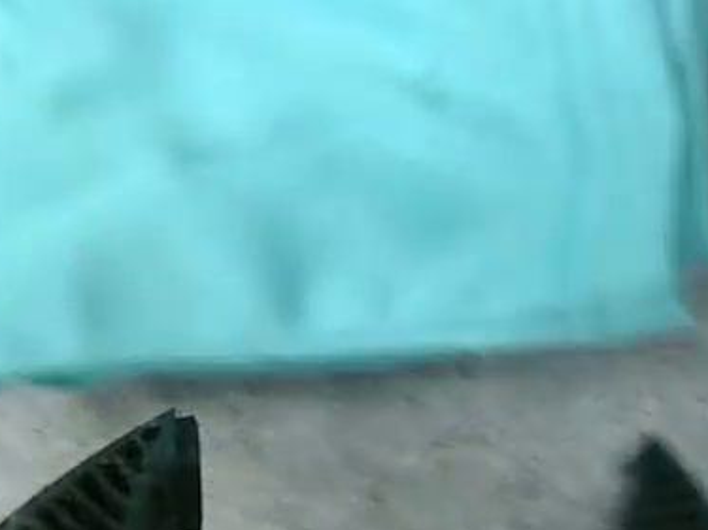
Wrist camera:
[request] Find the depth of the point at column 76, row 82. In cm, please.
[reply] About 18.6 centimetres
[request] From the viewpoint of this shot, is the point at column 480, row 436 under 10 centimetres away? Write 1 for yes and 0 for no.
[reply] 0
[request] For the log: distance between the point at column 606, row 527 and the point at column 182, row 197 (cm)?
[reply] About 11.2 centimetres
